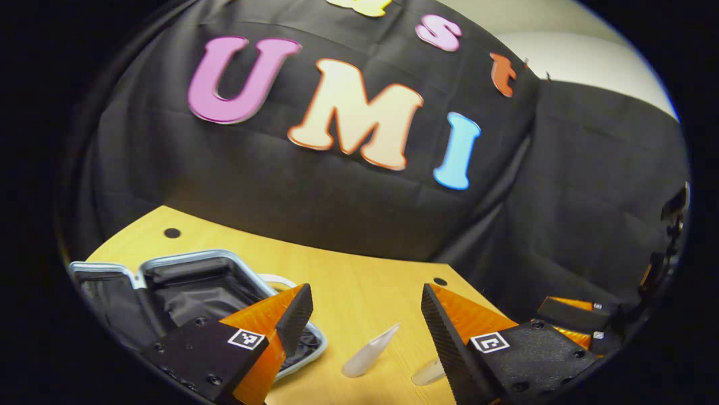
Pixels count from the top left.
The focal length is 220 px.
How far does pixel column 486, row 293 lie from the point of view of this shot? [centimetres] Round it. 64 centimetres.
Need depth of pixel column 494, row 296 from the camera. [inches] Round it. 25 inches.
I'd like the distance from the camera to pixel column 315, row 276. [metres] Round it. 0.49 metres.
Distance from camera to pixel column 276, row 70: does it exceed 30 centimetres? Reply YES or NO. YES.
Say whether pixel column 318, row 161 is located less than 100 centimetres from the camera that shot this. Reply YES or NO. YES.
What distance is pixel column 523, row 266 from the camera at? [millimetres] 605 millimetres.
